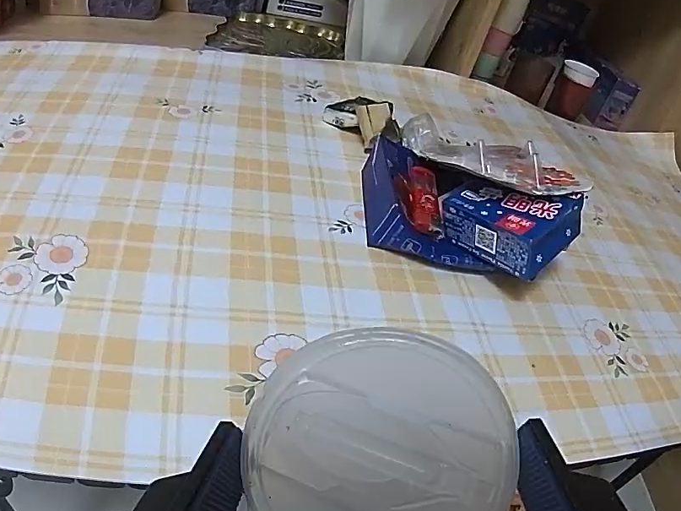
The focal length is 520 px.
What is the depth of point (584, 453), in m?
0.32
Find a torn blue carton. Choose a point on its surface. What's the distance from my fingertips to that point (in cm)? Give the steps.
Where the fingertips would meet: pixel (376, 428), depth ≈ 13.1 cm
Torn blue carton: pixel (509, 229), depth ≈ 36.1 cm
Ahead = object depth - fingertip depth = 36.1 - 13.1 = 23.0 cm
Right of the fingertips ≈ 9.4 cm
Down from the fingertips ≈ -8.0 cm
Straight-line distance = sqrt(ahead^2 + right^2 + down^2) = sqrt(23.0^2 + 9.4^2 + (-8.0)^2) = 26.1 cm
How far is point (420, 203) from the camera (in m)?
0.41
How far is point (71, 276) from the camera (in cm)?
29.7
